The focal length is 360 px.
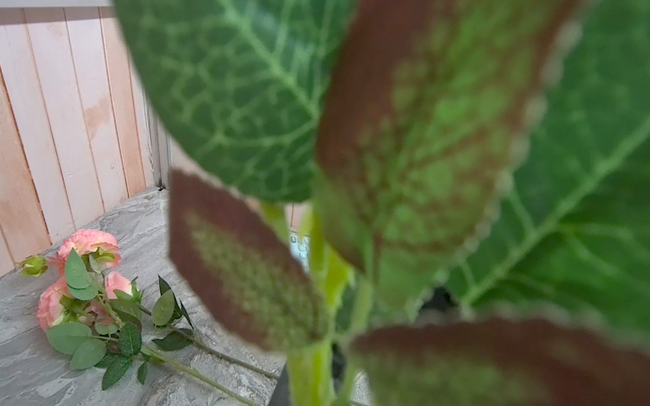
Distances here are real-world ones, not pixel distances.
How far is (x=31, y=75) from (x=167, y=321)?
1.332 ft

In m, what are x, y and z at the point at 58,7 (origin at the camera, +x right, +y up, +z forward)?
(-0.416, 0.285, 0.543)

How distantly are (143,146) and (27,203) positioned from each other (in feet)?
0.862

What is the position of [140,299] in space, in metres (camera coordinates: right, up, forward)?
(-0.269, -0.131, 0.523)

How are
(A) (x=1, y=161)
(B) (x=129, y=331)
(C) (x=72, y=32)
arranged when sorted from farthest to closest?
(C) (x=72, y=32) → (A) (x=1, y=161) → (B) (x=129, y=331)

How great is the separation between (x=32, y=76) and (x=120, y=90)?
170 millimetres

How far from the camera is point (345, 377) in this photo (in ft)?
0.268

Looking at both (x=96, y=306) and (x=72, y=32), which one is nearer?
(x=96, y=306)

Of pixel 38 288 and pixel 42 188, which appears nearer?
pixel 38 288

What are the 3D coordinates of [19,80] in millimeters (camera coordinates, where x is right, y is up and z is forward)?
(-454, 171, 518)

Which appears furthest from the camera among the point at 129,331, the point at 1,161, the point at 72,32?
the point at 72,32

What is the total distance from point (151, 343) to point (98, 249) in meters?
0.145

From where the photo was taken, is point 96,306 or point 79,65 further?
point 79,65

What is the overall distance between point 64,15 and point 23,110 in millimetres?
155

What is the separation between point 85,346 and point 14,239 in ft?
0.804

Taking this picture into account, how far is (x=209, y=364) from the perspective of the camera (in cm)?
47.4

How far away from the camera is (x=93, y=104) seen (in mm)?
644

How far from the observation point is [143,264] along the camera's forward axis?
0.603 m

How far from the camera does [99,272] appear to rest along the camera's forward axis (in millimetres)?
513

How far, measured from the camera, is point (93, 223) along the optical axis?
672mm

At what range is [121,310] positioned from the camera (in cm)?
48.3

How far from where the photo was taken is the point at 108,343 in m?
0.461

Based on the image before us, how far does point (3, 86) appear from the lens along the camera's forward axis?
49.8cm
